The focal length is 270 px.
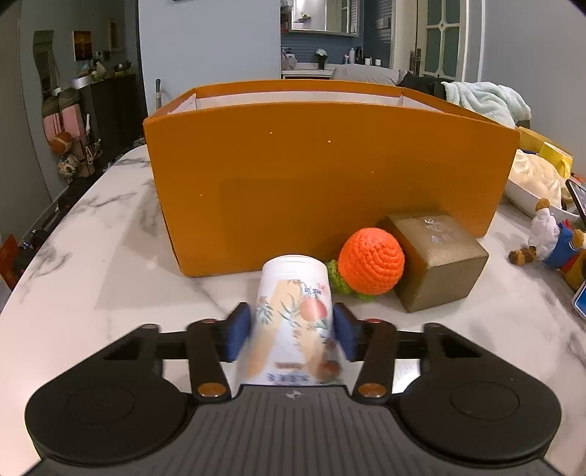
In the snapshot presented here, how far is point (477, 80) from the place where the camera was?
859mm

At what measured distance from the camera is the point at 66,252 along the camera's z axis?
0.21m

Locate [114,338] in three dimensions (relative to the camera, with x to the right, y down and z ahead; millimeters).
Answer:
(-118, 61, 145)

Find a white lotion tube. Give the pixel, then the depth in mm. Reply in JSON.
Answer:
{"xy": [295, 315], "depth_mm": 130}

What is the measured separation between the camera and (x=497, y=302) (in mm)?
169

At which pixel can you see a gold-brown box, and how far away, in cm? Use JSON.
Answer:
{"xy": [436, 262], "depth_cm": 14.3}

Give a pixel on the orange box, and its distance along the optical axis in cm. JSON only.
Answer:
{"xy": [330, 176], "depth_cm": 16.0}

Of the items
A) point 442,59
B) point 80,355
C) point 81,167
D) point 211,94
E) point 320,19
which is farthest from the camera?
point 81,167

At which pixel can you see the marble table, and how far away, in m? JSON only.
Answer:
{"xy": [92, 264], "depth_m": 0.200}

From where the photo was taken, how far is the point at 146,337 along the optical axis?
7.9cm

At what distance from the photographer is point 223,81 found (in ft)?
4.84

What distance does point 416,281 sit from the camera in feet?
0.50

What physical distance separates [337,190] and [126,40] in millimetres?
4269

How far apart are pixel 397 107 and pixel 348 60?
2.36m

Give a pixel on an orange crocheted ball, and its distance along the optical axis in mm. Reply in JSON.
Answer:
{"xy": [371, 261], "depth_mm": 148}

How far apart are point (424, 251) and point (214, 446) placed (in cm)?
14.7

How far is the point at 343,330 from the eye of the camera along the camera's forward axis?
0.12 metres

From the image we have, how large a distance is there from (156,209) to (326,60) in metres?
2.28

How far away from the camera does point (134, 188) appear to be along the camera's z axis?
0.32 metres

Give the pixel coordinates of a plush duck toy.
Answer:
(549, 242)

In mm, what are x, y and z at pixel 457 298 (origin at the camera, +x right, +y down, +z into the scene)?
(120, 39, 171)

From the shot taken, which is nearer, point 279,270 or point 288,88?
point 279,270

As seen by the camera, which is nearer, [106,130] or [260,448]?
[260,448]
